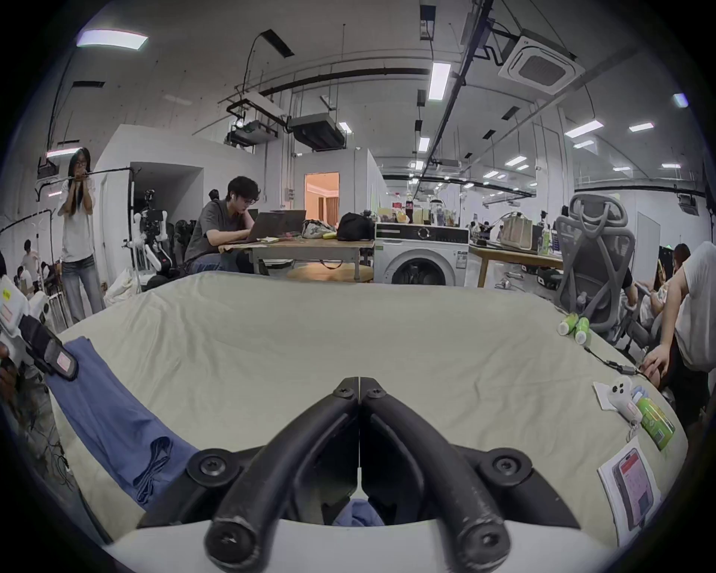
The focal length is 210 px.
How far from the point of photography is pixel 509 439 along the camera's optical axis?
0.20 meters

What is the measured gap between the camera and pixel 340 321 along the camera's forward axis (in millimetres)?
595

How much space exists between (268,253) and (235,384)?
1.18 metres

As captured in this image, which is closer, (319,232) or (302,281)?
(302,281)

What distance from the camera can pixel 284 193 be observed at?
557.9cm

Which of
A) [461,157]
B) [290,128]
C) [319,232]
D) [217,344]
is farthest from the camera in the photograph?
[461,157]

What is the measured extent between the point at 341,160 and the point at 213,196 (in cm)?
394.8

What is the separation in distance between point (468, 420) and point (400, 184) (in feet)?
27.36

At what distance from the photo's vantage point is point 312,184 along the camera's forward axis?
6.23m

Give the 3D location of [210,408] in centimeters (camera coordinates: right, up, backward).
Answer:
(-24.1, -19.8, -25.3)

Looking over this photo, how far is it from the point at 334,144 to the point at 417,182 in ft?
11.57

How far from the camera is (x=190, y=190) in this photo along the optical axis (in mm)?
3641

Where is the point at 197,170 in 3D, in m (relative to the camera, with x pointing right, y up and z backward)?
(-3.713, 2.695, -3.481)

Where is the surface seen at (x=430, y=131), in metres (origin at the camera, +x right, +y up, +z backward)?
(2.595, 5.587, -6.014)

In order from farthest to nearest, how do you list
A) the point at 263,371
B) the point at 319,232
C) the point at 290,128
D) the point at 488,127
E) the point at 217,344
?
1. the point at 488,127
2. the point at 290,128
3. the point at 319,232
4. the point at 217,344
5. the point at 263,371

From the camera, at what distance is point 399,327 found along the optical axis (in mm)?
564

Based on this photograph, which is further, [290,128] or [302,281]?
[290,128]

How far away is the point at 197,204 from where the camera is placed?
3.73 m

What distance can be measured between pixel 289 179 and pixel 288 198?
1.952ft

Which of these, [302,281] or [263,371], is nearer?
[263,371]

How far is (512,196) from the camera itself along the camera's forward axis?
6085mm

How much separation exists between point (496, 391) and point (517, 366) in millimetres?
114

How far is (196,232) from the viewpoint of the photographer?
125.3 cm
